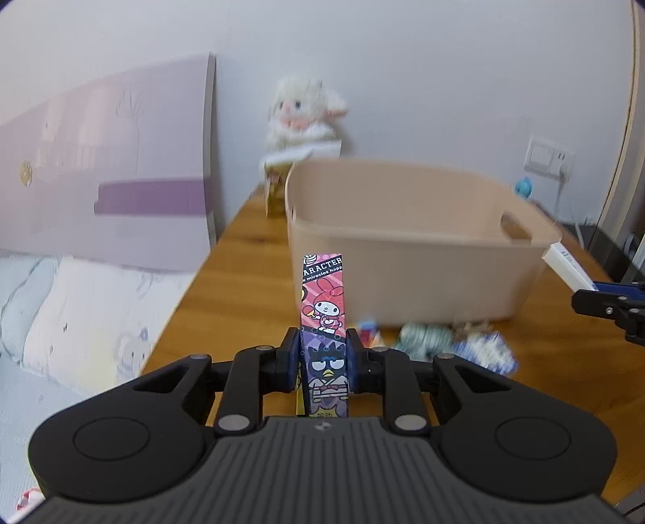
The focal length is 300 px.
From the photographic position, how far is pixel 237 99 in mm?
614

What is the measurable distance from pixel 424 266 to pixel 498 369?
12.7cm

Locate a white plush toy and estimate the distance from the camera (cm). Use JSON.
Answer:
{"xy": [300, 113], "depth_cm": 53.3}

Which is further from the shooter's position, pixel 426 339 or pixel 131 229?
pixel 131 229

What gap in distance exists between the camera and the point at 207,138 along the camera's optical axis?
24.17 inches

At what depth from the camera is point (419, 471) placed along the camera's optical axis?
4.4 centimetres

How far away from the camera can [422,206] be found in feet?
1.400

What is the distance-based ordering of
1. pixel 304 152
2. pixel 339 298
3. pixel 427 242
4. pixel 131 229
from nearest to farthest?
pixel 339 298
pixel 427 242
pixel 304 152
pixel 131 229

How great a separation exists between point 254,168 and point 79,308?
0.638m

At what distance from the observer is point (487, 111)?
584mm

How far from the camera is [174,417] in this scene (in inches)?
2.25

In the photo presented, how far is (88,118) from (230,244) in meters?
0.638

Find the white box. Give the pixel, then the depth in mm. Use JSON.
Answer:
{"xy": [566, 266], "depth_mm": 179}

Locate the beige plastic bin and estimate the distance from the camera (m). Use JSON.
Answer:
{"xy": [403, 258], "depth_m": 0.236}

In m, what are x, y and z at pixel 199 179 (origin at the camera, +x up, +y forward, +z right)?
(0.189, 0.632, -0.287)

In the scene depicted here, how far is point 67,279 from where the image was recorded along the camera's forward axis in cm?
69.5

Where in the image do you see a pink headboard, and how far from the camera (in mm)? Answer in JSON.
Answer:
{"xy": [105, 169], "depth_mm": 621}

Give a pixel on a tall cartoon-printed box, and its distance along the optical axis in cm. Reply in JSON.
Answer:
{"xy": [323, 298], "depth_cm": 15.2}

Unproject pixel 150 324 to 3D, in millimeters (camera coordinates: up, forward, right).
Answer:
(-148, 623, -416)

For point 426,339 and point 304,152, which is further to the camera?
point 304,152

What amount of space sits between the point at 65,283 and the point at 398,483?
3.441 feet

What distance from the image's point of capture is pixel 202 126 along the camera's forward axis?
58.2 cm
